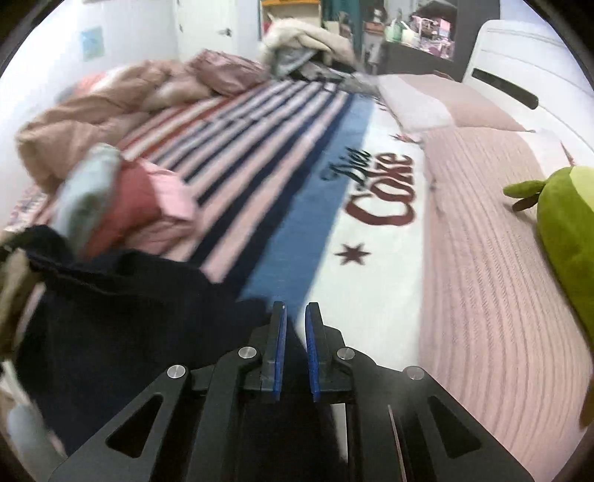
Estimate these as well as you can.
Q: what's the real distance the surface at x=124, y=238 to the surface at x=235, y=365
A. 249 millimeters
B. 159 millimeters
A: A
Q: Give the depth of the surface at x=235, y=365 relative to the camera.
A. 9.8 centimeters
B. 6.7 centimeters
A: B
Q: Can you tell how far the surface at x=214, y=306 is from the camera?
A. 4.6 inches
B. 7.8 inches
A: B
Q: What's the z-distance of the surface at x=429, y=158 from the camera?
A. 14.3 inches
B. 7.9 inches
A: A
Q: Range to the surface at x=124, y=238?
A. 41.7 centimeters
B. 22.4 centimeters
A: B
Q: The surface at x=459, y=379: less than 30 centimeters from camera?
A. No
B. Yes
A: B
